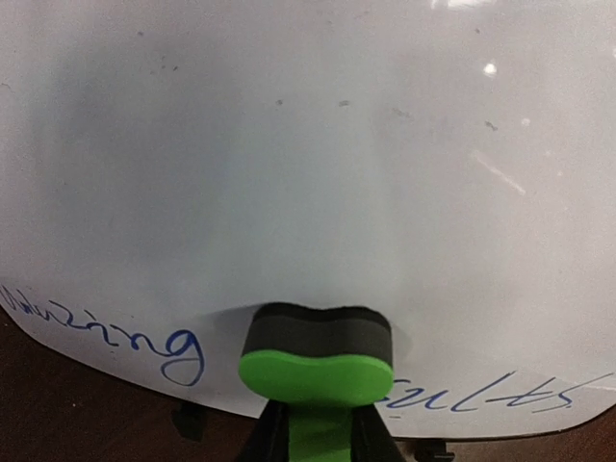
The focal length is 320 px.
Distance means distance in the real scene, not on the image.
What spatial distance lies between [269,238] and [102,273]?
65 mm

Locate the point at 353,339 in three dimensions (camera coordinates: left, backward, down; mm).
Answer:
(-9, -73, 23)

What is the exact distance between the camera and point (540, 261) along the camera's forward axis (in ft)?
0.215

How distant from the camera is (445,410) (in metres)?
0.125

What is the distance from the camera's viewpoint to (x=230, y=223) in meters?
0.069

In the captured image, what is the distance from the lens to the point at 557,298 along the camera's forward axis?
0.236ft

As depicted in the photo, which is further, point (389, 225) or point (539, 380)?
point (539, 380)

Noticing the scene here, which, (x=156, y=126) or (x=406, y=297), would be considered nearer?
(x=156, y=126)

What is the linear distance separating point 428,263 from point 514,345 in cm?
5.0

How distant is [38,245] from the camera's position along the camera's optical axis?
8.9cm

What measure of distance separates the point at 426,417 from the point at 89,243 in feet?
0.509

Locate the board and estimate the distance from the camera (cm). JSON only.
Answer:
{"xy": [308, 164], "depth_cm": 5.7}

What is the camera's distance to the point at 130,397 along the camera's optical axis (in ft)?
0.618

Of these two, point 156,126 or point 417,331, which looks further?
point 417,331

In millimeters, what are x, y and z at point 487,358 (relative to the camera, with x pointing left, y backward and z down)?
(-57, -93, 39)

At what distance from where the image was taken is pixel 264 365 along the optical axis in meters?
0.073

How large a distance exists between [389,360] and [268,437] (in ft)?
0.114

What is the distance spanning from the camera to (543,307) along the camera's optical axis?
0.075 meters
